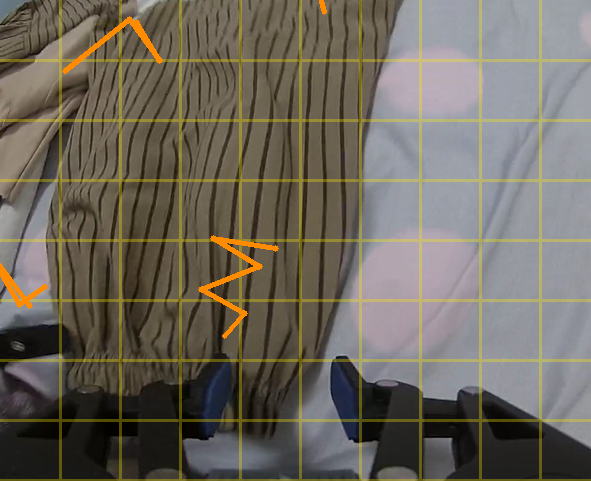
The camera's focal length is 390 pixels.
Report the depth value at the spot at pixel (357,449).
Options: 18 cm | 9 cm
18 cm
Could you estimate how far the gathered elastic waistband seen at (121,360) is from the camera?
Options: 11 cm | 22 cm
22 cm
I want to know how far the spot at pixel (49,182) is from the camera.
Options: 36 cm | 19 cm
36 cm
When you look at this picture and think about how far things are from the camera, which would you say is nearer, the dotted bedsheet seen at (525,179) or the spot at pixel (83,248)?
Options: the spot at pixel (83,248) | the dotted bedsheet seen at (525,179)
the dotted bedsheet seen at (525,179)
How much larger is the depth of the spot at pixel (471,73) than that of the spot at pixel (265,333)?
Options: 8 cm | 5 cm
5 cm
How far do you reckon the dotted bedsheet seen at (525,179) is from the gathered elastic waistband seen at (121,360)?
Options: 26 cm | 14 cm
26 cm
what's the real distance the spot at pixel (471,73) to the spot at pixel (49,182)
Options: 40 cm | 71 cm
40 cm
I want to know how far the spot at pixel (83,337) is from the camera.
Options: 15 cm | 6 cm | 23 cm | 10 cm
23 cm
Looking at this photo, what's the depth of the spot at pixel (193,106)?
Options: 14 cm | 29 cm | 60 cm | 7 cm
29 cm
